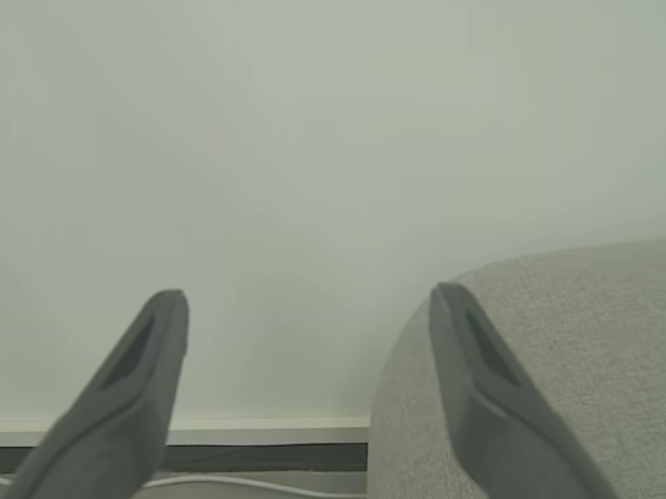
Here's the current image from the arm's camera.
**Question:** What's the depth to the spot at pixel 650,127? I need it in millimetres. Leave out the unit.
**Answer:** 470

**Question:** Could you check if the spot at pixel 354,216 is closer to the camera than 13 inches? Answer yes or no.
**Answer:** No.

